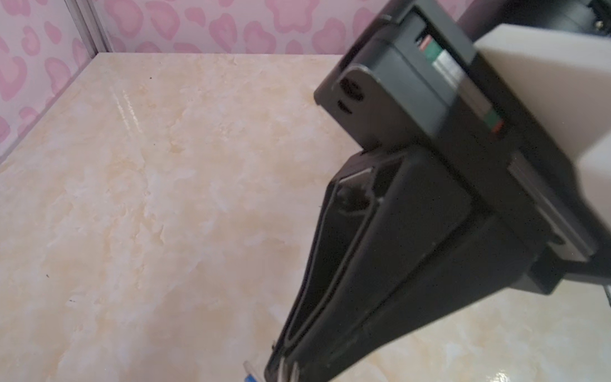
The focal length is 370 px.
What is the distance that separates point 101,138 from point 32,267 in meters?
0.205

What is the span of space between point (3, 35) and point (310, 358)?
2.212ft

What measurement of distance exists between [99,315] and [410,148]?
0.347 meters

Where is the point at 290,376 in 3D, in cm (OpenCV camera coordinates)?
(-0.5, 5.3, 10.9)

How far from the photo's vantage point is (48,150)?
20.14 inches

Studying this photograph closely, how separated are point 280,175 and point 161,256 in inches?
6.50

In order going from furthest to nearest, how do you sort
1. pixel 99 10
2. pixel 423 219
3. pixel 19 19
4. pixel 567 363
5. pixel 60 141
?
pixel 99 10 → pixel 19 19 → pixel 60 141 → pixel 567 363 → pixel 423 219

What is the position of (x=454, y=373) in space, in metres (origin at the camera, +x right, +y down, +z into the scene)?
(0.119, 0.138, 0.296)

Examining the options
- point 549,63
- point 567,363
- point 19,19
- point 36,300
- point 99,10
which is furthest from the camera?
point 99,10

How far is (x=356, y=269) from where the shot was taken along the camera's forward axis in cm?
10.4

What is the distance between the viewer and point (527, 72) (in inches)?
3.62

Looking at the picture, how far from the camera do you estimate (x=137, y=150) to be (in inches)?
19.81

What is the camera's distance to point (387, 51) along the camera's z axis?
9.9 cm

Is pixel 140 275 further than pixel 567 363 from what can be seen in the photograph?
Yes

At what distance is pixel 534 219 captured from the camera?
0.351 feet

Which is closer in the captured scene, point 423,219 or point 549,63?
point 549,63

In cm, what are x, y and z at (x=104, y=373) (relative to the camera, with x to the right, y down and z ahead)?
(-17.5, 14.9, 30.0)

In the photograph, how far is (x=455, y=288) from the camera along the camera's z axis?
0.347ft

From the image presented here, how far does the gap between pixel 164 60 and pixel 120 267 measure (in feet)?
1.359

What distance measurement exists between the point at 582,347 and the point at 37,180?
0.611m

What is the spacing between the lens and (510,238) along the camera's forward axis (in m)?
0.104

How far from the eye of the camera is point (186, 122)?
54.0cm

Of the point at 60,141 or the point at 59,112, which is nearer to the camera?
the point at 60,141
